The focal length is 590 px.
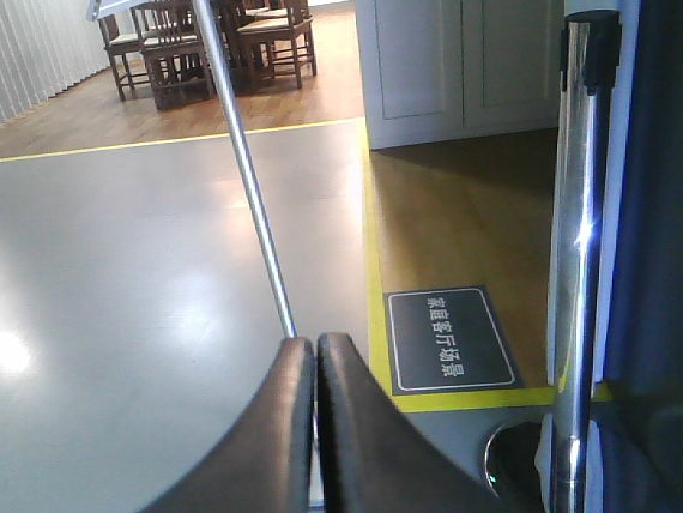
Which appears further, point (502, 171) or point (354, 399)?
point (502, 171)

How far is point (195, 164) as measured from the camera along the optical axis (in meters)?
3.17

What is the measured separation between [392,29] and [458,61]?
34.6 centimetres

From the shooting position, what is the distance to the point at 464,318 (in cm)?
165.6

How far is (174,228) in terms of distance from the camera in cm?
246.5

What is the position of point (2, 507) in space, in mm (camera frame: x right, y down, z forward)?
(-732, 543, 1274)

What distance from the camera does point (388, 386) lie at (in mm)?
1466

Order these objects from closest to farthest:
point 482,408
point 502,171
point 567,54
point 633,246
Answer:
point 567,54
point 633,246
point 482,408
point 502,171

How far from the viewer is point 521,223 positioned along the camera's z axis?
2.08 meters

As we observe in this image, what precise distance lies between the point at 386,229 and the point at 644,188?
1214mm

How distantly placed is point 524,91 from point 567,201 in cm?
211.0

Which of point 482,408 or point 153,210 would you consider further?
point 153,210

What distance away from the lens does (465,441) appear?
4.224 ft

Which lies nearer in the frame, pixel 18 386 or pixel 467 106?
pixel 18 386

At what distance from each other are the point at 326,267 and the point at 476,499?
6.369ft

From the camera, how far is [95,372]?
5.460 feet

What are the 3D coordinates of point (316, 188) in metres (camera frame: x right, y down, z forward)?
(-0.111, -0.306, 2.636)

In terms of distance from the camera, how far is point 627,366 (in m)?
1.19

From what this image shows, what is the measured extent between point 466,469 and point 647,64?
818 mm

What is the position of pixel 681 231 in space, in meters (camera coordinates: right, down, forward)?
(0.513, -0.038, 0.921)

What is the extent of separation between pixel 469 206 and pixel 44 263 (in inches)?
66.68

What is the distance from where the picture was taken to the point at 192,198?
274.4 cm

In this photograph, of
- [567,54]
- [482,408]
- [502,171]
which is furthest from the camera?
[502,171]
